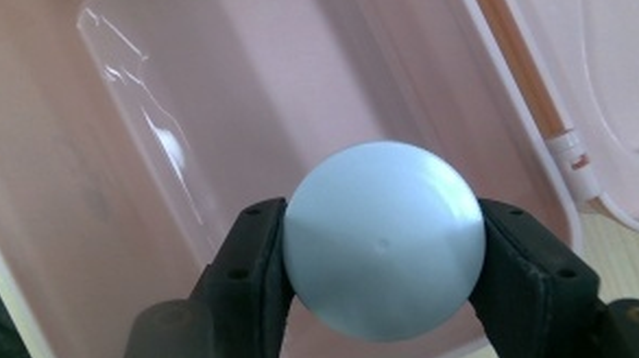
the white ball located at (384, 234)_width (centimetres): 3.8
